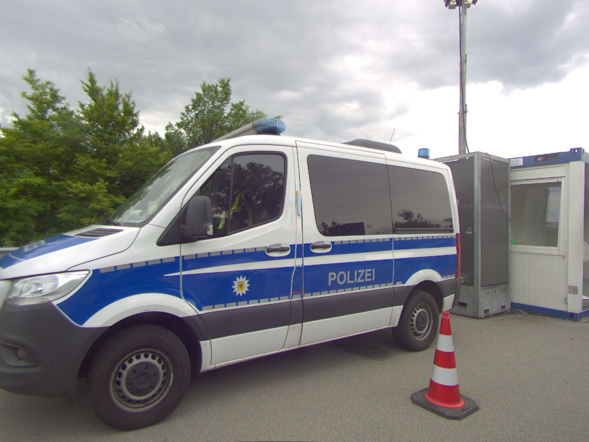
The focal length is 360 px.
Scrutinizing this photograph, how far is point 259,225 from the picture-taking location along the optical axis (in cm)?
315

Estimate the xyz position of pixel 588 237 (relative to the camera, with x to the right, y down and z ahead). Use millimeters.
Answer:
(8546, 472, 10901)

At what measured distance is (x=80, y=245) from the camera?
244cm

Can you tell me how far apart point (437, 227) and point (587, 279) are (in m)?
9.19

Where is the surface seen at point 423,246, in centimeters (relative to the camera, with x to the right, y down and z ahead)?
(156, 30, 448)

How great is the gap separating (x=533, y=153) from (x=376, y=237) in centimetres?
461

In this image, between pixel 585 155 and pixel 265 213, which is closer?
pixel 265 213

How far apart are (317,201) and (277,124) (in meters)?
0.80

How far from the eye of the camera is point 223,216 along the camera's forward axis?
4674 mm

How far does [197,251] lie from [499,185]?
6044mm

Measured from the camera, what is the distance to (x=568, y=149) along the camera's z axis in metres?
6.43

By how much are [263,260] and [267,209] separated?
54 centimetres

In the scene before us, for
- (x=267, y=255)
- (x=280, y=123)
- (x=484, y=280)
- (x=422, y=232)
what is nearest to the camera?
(x=267, y=255)

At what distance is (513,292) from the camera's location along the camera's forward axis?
6948 mm

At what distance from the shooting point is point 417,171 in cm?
467

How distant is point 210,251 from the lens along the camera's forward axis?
2866mm

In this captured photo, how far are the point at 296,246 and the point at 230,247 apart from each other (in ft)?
2.22

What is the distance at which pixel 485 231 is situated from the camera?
6.46 metres

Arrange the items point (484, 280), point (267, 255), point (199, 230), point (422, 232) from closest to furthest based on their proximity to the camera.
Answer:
point (267, 255) → point (422, 232) → point (199, 230) → point (484, 280)

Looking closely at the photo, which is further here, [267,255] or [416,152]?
[416,152]

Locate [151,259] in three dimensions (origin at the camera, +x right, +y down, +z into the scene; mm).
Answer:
(-1056, 276, 2633)

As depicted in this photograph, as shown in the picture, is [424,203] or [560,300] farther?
[560,300]

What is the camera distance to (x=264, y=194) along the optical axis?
3.63 m
